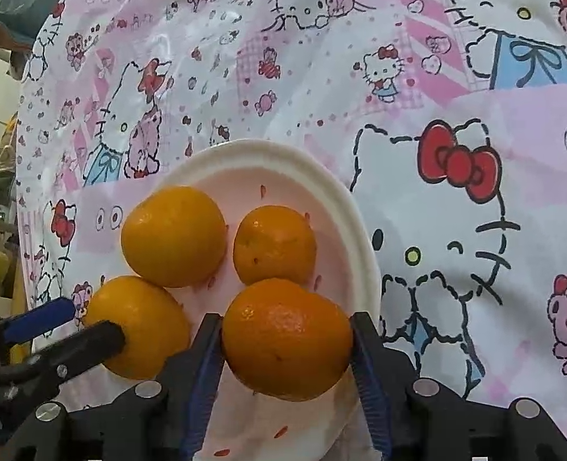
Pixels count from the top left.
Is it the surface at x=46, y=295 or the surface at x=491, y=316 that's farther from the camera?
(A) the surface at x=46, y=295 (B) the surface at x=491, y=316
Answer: A
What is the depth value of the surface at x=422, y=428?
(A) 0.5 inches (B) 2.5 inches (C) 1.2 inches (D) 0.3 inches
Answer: B
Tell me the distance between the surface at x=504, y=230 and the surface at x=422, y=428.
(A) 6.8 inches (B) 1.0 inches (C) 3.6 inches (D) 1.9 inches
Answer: C
